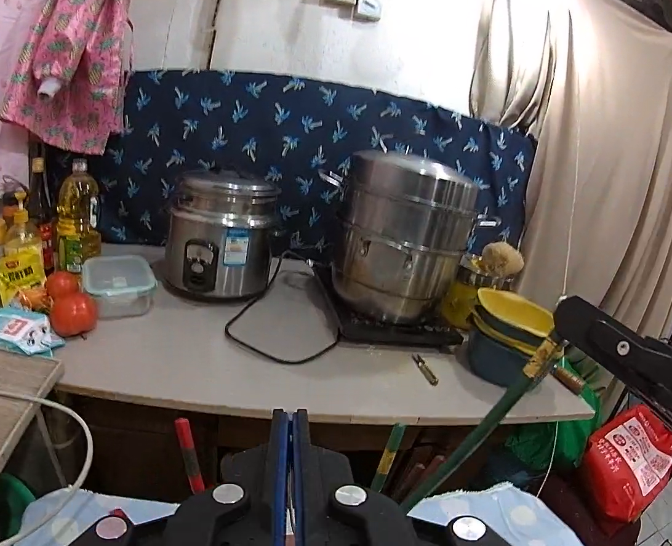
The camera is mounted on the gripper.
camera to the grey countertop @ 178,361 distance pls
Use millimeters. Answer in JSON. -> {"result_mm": 568}
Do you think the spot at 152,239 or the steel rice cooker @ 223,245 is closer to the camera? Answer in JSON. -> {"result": "steel rice cooker @ 223,245"}
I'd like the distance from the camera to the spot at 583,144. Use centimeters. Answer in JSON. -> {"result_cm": 88.4}
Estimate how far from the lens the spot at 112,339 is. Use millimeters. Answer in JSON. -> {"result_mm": 571}
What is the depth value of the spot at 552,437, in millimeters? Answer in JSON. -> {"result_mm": 792}
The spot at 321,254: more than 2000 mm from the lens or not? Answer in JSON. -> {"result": false}
